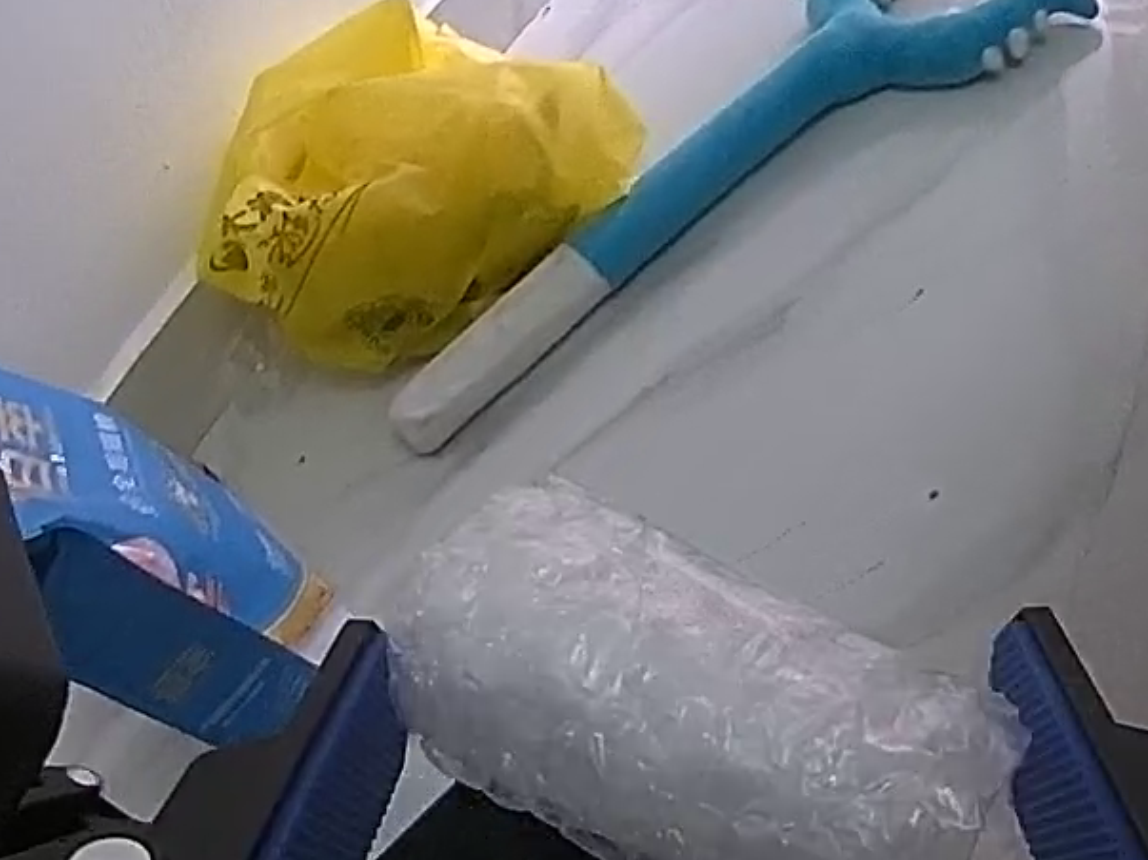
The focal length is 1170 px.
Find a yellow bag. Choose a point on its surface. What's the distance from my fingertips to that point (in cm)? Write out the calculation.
Where the fingertips would meet: at (706, 648), depth: about 12.9 cm
Yellow bag: at (396, 164), depth: about 81.8 cm
Forward = object depth - fingertip depth = 81.8 - 12.9 = 68.9 cm
Right of the fingertips: about -21.7 cm
Down from the fingertips: about -15.2 cm
Total distance = sqrt(forward^2 + right^2 + down^2) = sqrt(68.9^2 + (-21.7)^2 + (-15.2)^2) = 73.8 cm
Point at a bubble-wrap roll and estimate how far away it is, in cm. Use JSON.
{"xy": [587, 670], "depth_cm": 10.6}
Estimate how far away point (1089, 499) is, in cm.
63.4
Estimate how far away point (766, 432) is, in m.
0.744
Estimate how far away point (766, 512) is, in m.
0.704
